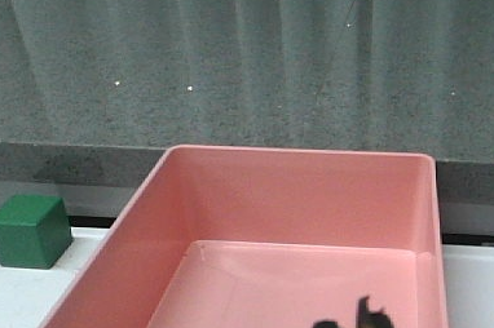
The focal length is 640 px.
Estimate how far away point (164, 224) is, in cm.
55.1
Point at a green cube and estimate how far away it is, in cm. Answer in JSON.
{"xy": [30, 234], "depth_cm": 57.0}
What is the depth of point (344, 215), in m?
0.59
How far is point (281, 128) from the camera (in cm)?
63.9
